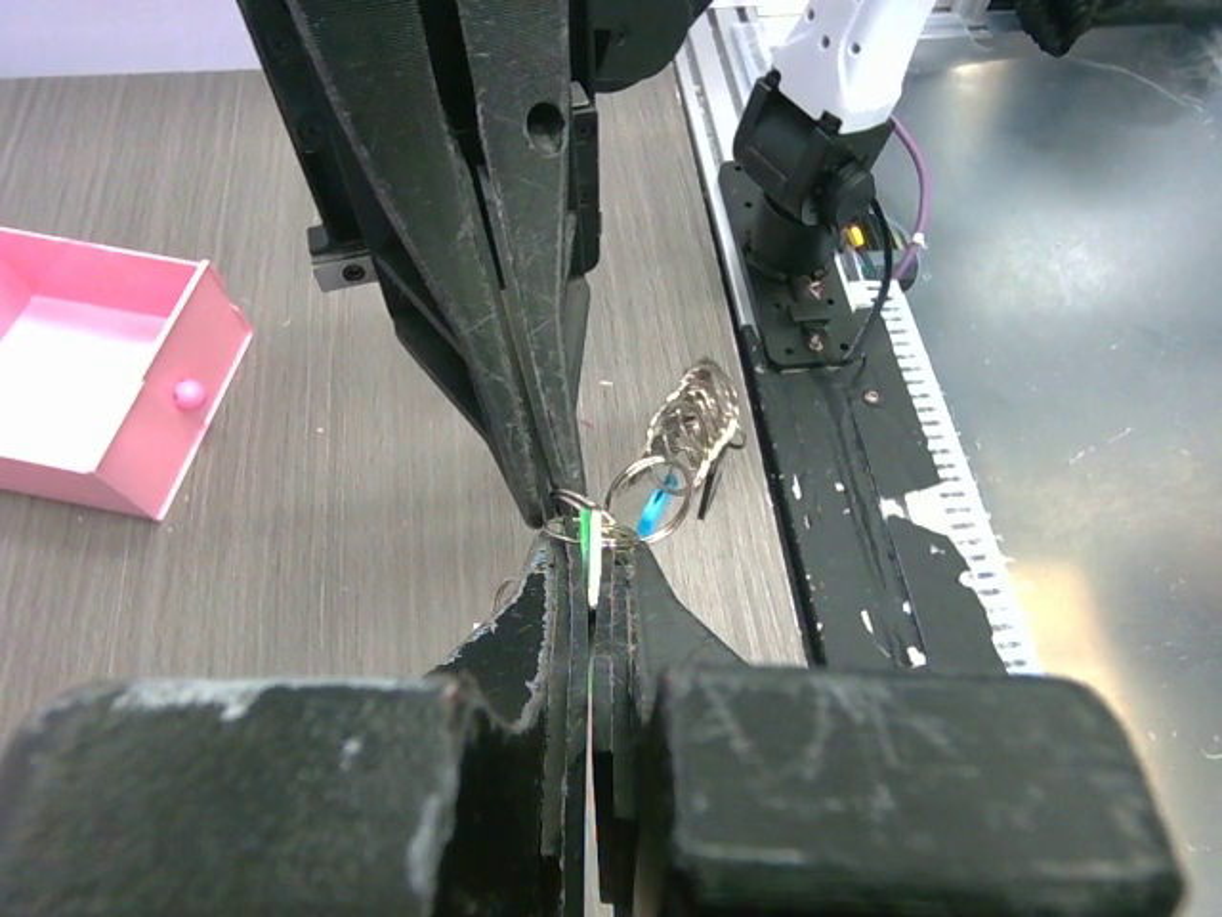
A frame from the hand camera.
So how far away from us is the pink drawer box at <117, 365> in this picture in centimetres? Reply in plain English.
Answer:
The distance from the camera to the pink drawer box at <117, 365> is 50.8 cm.
